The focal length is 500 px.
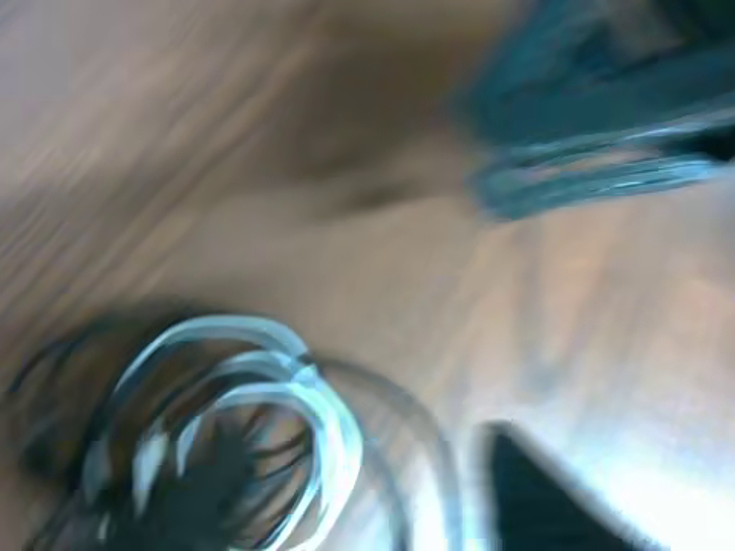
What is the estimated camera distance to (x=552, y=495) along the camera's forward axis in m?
0.07

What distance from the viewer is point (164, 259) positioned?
29.5 cm

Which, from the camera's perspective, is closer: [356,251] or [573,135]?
[573,135]

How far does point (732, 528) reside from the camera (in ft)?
0.89

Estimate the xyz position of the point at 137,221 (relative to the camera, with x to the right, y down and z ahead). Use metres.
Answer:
(-0.140, -0.033, 0.302)

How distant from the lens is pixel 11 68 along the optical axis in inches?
12.99

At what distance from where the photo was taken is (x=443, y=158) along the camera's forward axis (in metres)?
0.33

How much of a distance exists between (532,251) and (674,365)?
10.8 centimetres

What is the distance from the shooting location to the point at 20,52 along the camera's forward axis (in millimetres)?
334

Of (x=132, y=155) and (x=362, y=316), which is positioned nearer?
(x=362, y=316)

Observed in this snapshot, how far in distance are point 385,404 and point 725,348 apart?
21.5cm

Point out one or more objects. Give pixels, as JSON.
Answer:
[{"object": "white cord", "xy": [331, 433]}]

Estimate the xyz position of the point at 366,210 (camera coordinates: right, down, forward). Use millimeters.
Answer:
(-1, -41, 316)

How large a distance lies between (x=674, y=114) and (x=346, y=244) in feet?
0.75

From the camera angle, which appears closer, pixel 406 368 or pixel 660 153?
pixel 660 153

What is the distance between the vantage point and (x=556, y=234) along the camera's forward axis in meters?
0.32

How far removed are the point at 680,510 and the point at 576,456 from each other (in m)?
0.06

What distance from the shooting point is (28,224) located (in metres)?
0.30
